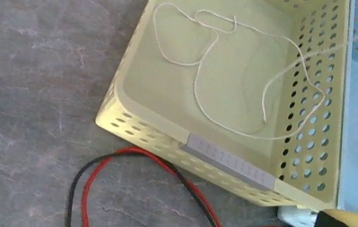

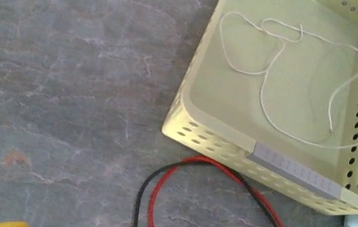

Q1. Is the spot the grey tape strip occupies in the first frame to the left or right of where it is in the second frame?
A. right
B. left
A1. B. left

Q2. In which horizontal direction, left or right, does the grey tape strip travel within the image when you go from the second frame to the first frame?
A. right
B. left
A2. B. left

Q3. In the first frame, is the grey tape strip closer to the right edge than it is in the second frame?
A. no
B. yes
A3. A. no

